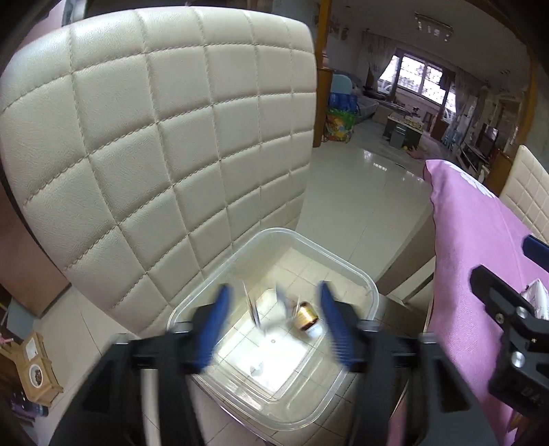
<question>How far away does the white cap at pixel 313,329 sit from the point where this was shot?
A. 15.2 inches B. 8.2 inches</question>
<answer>A. 15.2 inches</answer>
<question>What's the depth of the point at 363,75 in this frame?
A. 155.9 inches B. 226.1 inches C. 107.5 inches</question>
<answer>A. 155.9 inches</answer>
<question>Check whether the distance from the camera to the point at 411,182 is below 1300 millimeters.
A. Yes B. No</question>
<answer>B. No</answer>
